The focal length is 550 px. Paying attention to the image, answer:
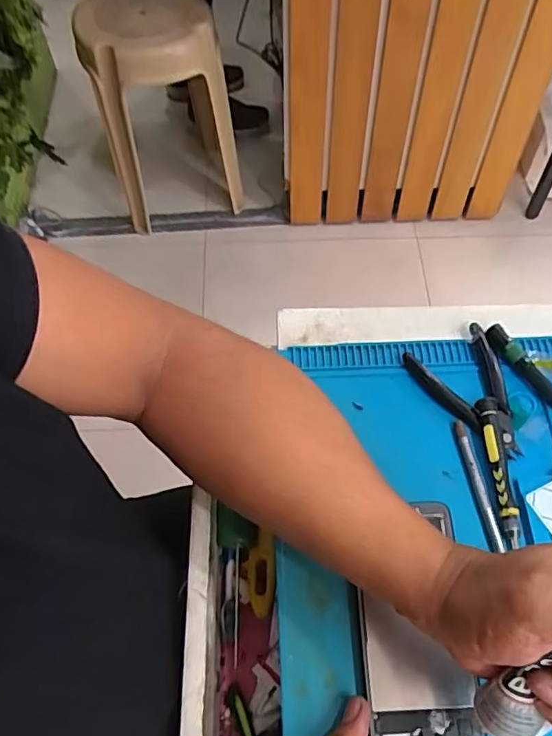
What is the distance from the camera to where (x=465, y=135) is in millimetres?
1548

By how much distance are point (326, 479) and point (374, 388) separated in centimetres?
17.9

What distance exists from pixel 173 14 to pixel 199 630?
1.62 m

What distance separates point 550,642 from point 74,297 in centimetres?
29.1

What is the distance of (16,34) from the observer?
164.4cm

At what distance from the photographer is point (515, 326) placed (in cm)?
49.5

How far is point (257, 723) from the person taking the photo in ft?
1.27

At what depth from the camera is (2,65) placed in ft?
5.29

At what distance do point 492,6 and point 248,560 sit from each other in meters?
1.25

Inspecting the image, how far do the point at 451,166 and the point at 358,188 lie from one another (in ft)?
0.87

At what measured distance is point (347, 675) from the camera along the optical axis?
32.3cm

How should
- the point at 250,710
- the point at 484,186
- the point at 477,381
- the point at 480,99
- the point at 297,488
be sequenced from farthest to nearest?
1. the point at 484,186
2. the point at 480,99
3. the point at 477,381
4. the point at 250,710
5. the point at 297,488

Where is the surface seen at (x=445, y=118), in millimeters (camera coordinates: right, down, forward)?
(430, -600, 1506)

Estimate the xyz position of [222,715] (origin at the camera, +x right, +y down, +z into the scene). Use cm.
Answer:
(-4.4, 28.1, 39.8)

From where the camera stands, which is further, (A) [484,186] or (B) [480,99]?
(A) [484,186]

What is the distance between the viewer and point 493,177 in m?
1.72

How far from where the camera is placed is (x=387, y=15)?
1343 mm

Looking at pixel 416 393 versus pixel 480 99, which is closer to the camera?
pixel 416 393

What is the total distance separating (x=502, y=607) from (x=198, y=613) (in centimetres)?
23.6

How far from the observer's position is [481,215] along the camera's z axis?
176.9 centimetres

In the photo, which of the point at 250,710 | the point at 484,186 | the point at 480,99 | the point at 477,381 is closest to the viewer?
the point at 250,710

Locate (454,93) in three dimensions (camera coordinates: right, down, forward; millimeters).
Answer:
(432, -631, 1450)

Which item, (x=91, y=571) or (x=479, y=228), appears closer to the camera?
(x=91, y=571)
